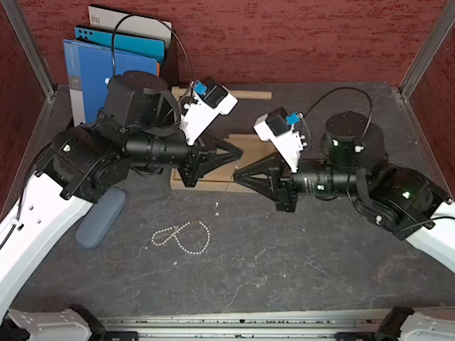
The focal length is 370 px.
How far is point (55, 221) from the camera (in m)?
0.41
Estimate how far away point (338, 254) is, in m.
0.89
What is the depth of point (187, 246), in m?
0.90
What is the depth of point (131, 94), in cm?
43.2
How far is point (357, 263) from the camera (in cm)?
88.0
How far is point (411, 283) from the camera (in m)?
0.85
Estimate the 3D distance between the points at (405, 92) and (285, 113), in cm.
89.6
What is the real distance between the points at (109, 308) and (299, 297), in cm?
41.6
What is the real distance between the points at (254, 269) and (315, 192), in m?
0.40
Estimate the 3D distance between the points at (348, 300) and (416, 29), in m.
0.78
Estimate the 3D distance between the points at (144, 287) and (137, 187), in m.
0.26
